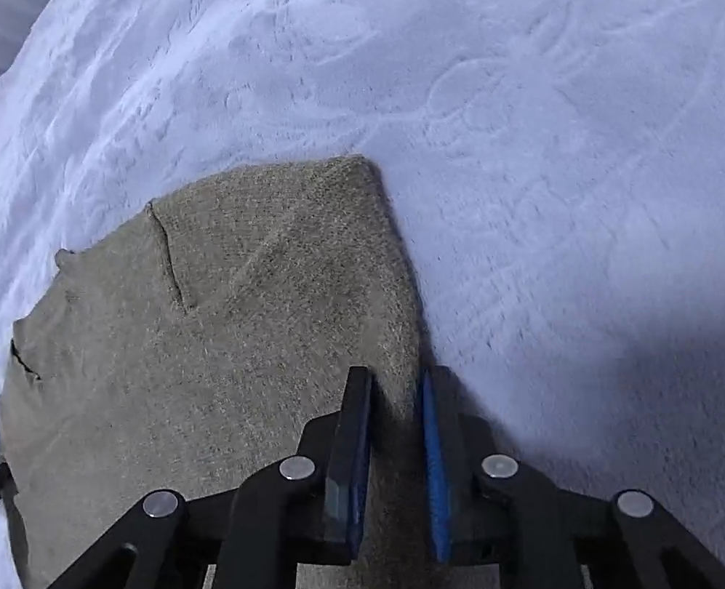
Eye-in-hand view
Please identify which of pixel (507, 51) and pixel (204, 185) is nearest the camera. pixel (507, 51)
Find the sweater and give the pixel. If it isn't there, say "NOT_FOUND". (203, 355)
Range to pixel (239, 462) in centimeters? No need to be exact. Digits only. 13
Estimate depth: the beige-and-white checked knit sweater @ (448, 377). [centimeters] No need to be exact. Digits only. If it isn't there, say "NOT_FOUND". NOT_FOUND
